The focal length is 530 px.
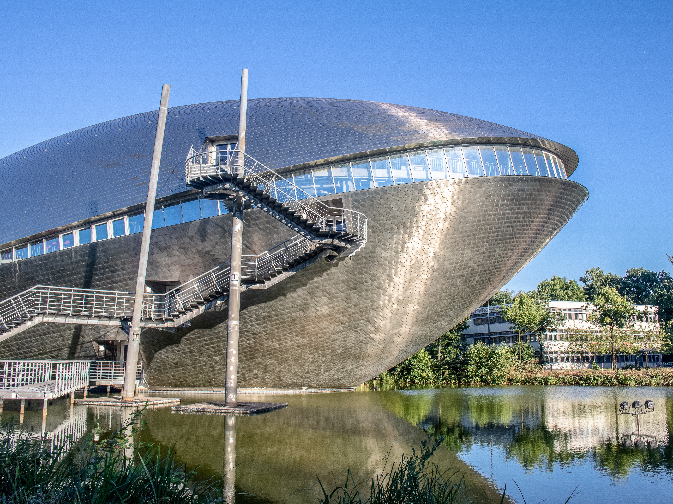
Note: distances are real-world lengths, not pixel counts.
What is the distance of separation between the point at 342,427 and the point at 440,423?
3.25 metres

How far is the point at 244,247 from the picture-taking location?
2364 cm

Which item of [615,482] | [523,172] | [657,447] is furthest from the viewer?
[523,172]

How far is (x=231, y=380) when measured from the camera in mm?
19190

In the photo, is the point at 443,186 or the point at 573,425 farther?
the point at 443,186

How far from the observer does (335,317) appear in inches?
965

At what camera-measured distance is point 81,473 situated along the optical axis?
5.50 m

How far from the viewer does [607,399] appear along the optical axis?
2589cm

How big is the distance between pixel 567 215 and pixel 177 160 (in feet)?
70.4

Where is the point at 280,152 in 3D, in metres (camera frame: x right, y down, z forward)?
(-2.54, -4.57, 24.14)

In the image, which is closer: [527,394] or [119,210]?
[119,210]

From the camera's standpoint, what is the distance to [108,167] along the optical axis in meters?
26.1

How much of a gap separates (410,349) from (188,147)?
1553cm

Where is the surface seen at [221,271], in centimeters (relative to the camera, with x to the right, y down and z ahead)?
(-494, 85, 2283)

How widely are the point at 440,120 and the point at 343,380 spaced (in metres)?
14.7

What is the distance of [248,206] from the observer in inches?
914

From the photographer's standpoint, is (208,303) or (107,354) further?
(107,354)

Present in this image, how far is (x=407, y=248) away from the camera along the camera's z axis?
2415cm

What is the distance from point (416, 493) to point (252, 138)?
21.5 m

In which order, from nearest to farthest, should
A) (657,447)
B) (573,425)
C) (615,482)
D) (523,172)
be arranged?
(615,482) → (657,447) → (573,425) → (523,172)

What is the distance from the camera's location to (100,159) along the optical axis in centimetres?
2696

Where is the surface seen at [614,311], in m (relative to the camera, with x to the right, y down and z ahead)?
(26.71, 5.70, 49.91)

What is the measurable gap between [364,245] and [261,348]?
697 centimetres
